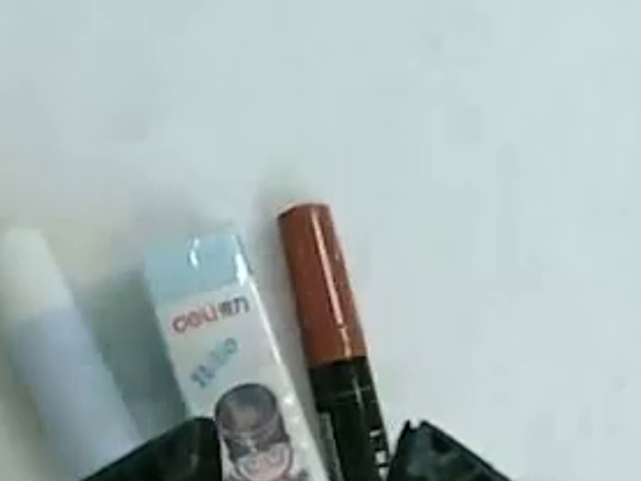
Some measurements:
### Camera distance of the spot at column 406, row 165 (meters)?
Roughly 0.178 m from the viewpoint.

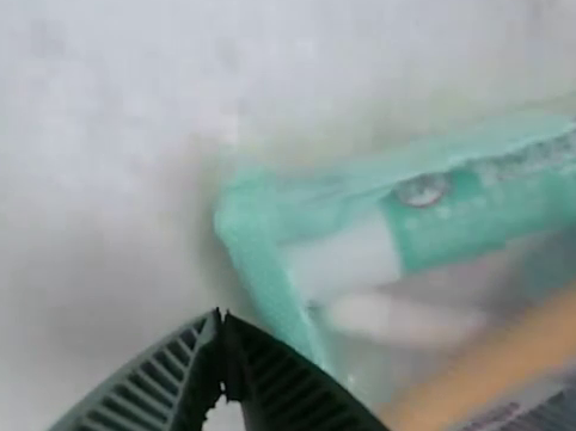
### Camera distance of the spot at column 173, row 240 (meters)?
Roughly 0.149 m from the viewpoint.

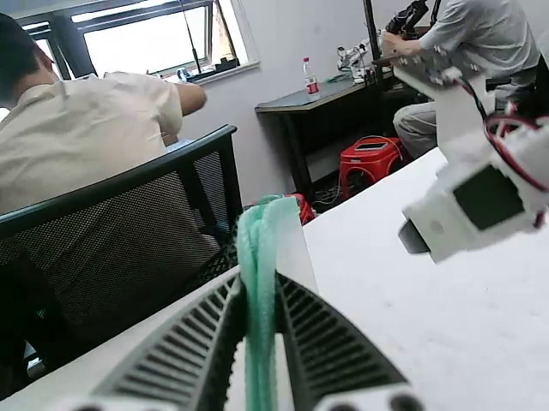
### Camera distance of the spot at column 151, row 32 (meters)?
Roughly 2.251 m from the viewpoint.

